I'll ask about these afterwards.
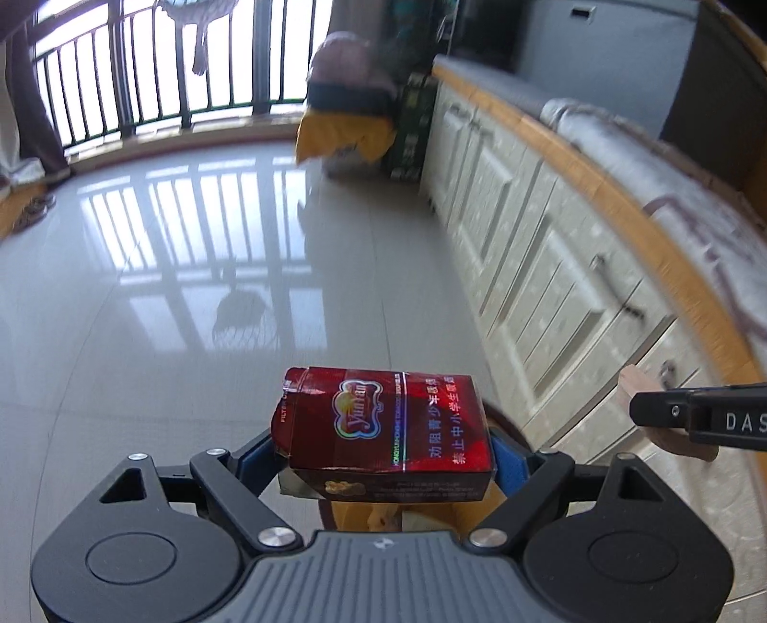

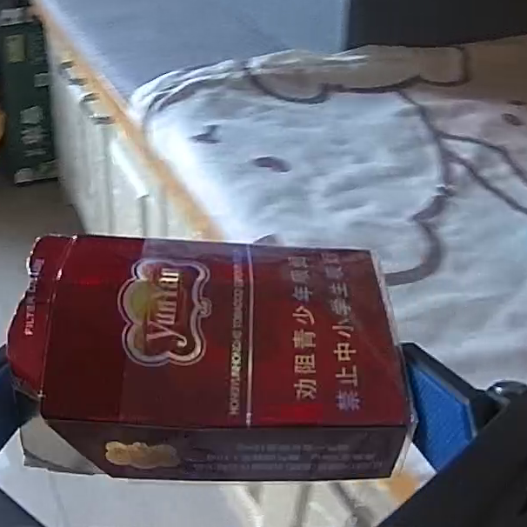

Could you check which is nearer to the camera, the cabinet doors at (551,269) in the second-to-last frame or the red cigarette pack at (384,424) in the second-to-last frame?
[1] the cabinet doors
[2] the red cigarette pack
[2]
